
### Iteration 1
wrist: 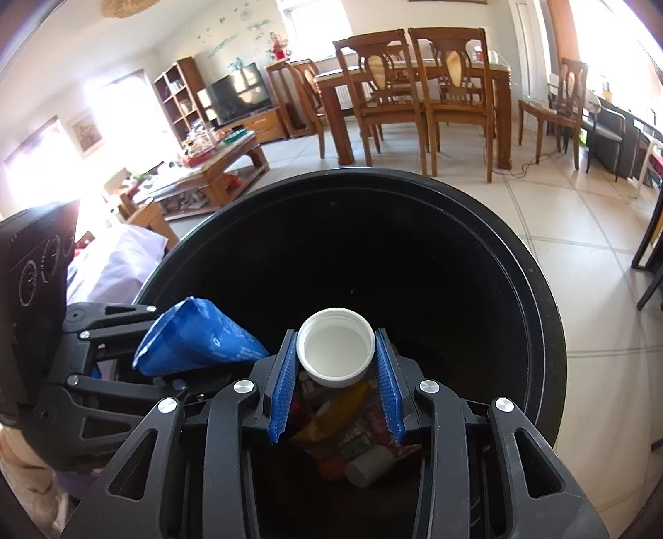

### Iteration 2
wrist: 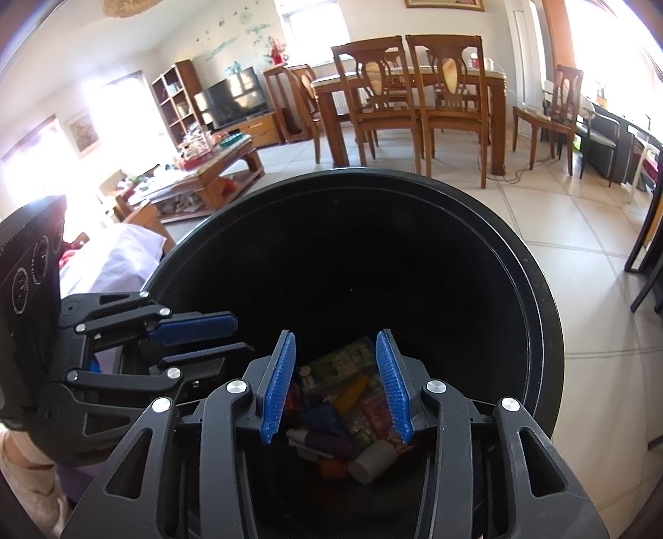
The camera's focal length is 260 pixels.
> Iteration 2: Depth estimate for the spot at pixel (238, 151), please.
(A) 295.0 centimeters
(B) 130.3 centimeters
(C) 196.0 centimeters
C
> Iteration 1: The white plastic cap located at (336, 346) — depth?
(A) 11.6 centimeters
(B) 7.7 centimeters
A
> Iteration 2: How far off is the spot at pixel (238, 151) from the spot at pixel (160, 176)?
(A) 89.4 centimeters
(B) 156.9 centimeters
A
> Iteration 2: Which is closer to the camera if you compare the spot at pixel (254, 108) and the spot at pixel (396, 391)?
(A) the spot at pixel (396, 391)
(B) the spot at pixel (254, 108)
A
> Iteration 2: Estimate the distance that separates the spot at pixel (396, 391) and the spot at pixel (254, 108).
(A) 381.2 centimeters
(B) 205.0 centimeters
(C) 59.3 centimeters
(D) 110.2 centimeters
A
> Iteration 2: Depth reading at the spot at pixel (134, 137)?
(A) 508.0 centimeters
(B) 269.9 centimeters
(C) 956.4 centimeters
B
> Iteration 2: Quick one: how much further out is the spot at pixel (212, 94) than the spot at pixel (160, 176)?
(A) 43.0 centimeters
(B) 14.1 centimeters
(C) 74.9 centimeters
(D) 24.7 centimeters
C
